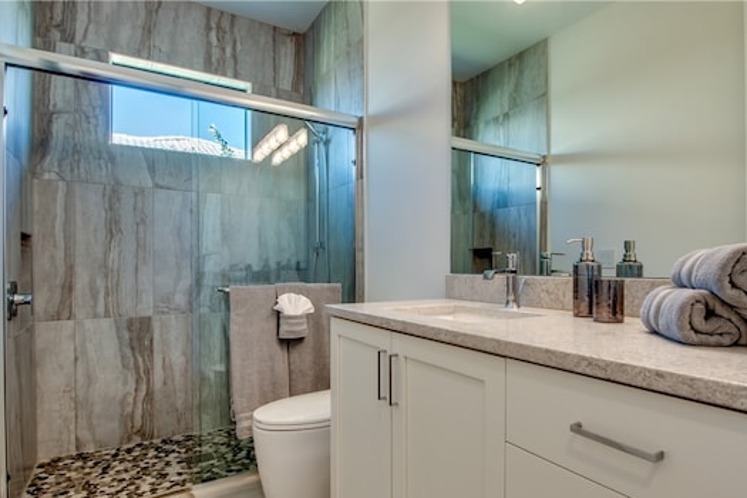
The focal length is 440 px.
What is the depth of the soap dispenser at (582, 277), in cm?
123.7
